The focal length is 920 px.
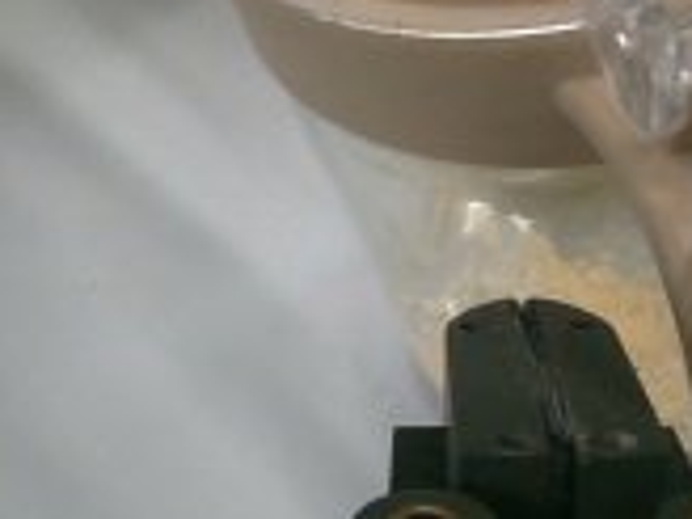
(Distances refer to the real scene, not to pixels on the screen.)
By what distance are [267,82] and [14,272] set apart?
0.072 meters

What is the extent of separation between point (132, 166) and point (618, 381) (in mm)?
160

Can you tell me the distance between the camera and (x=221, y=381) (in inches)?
7.08

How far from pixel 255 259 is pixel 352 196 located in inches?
0.96

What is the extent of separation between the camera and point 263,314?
186 mm

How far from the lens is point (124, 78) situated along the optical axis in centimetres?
24.0

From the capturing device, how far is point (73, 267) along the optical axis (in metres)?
0.209

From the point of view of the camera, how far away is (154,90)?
234 mm

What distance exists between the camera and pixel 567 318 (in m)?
0.097

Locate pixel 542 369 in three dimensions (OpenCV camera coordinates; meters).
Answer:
(0.019, 0.011, 0.088)

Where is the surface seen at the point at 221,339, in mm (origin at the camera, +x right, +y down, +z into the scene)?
(-24, 16, 185)

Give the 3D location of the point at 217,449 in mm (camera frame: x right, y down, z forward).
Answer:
(-23, 35, 172)

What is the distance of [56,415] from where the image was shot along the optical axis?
0.187 m

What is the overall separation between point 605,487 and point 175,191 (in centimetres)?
15.6

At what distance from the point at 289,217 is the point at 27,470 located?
0.072 m

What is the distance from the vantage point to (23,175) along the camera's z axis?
0.760 feet

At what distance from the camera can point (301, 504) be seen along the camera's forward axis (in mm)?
160

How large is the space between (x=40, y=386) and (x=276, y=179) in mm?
65
